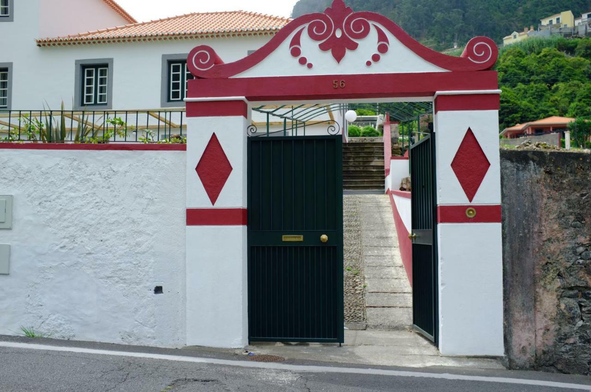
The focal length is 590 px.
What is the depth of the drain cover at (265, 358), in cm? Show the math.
Edges: (249, 357), (285, 358)
Physical size ≈ 39.1 cm
Apparent size = √((285 − 249)² + (358 − 357)²) = 36 px
Distance = focal length × physical size / apparent size = 590 × 39.1 / 36 = 640.8 cm
